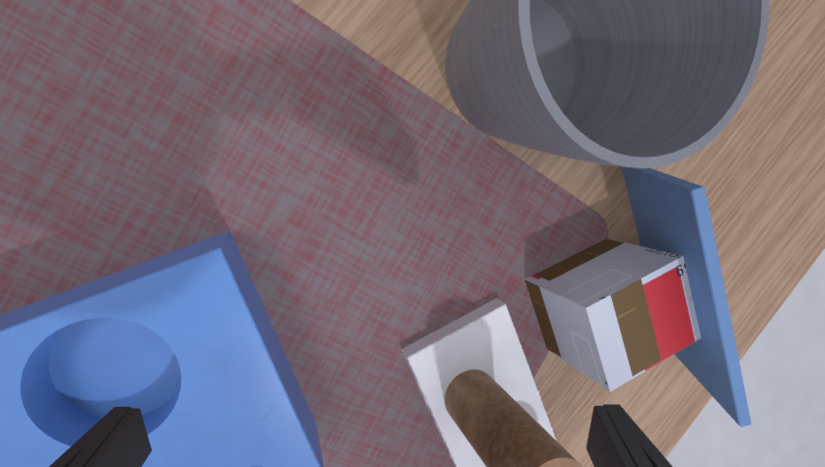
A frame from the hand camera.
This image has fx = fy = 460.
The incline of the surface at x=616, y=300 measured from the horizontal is 0°.
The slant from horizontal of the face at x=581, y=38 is 79°.
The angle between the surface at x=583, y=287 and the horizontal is 90°.
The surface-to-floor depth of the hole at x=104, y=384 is 19 millimeters.
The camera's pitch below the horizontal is 71°.
